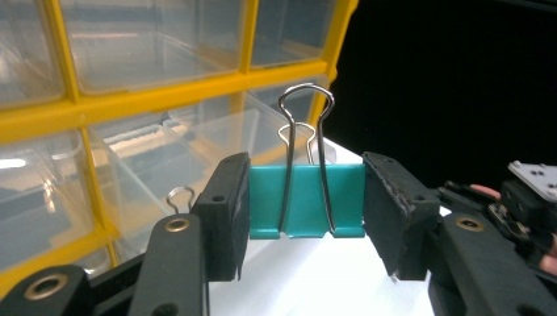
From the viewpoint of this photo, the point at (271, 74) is 25 centimeters away.
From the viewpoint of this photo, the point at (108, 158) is 16 centimeters away.
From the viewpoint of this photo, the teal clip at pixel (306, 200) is 9 centimeters away.
